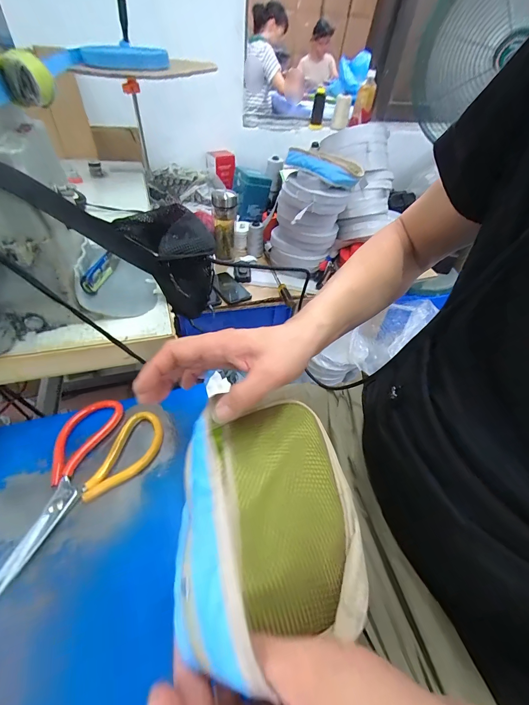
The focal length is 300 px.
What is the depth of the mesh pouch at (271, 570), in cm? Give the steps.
Endpoints: (275, 402), (275, 704)
Real size ~ 24.8 cm
Apparent size = 704 - 402 = 302 px
Distance = focal length * real size / apparent size = 300 * 24.8 / 302 = 24.6 cm
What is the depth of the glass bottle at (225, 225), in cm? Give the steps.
Endpoints: (224, 189), (224, 260)
Real size ~ 22.7 cm
Apparent size = 260 - 189 = 71 px
Distance = focal length * real size / apparent size = 300 * 22.7 / 71 = 95.9 cm
